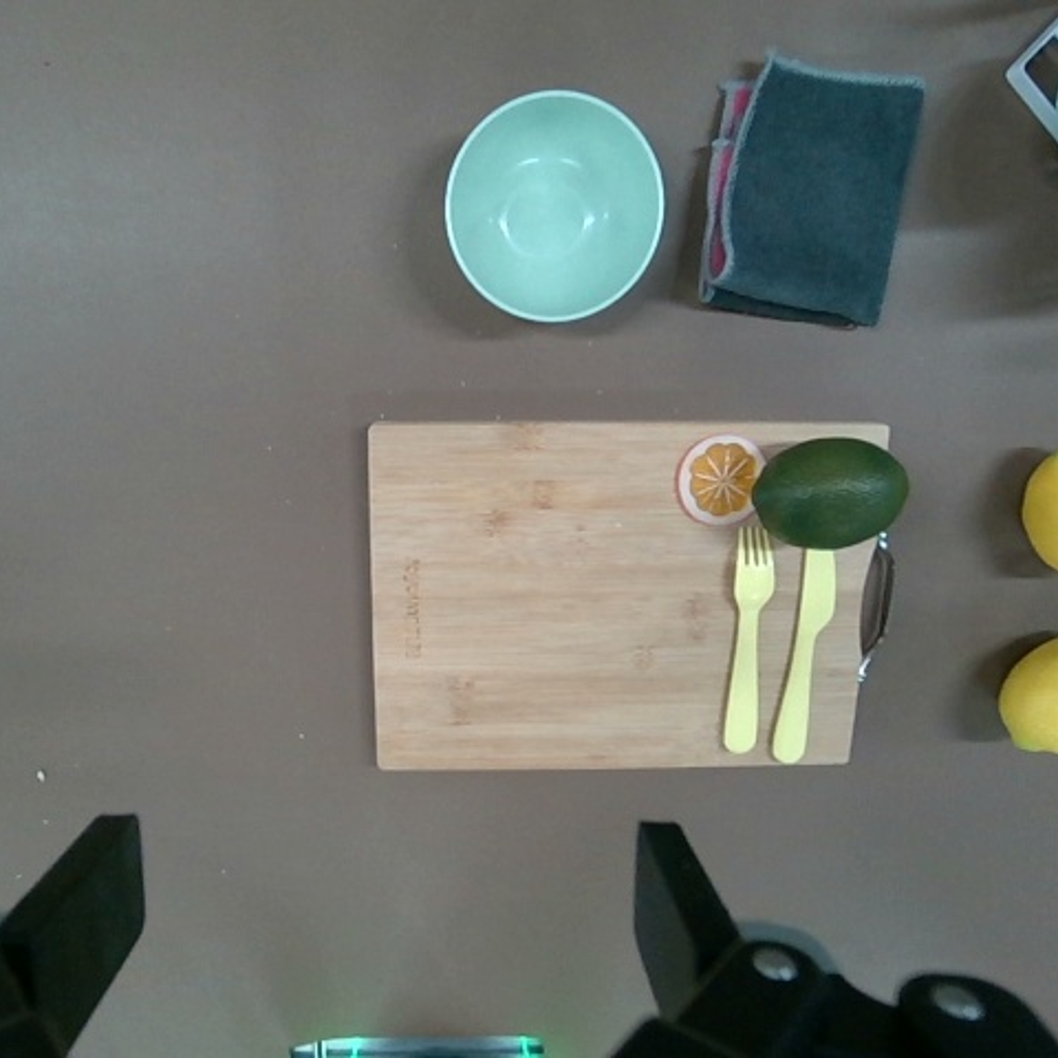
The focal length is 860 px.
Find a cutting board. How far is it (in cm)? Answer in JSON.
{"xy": [558, 616], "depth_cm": 56.1}
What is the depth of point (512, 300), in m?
0.49
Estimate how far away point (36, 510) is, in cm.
55.5
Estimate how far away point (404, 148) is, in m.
0.51
